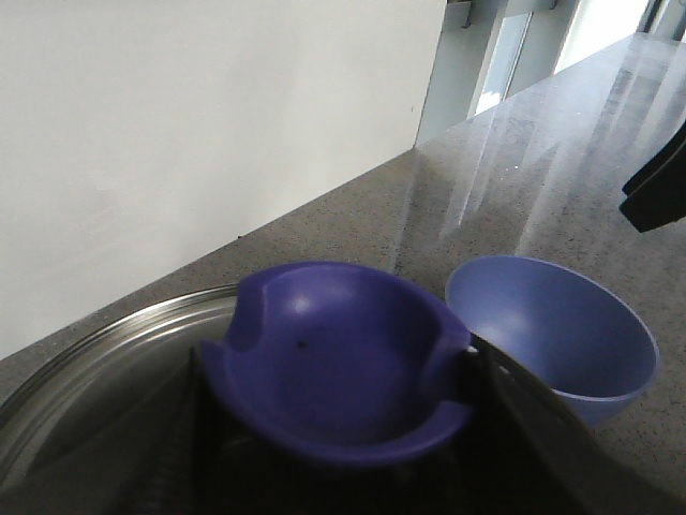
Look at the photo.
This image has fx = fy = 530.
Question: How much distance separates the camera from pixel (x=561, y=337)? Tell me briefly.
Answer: Depth: 42.8 cm.

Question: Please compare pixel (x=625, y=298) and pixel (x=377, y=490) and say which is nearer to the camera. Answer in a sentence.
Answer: Pixel (x=377, y=490) is nearer the lens.

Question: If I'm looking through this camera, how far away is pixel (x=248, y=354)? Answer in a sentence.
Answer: I'd estimate 11.0 cm.

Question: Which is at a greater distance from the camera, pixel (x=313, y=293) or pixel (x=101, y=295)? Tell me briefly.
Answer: Farther: pixel (x=101, y=295)

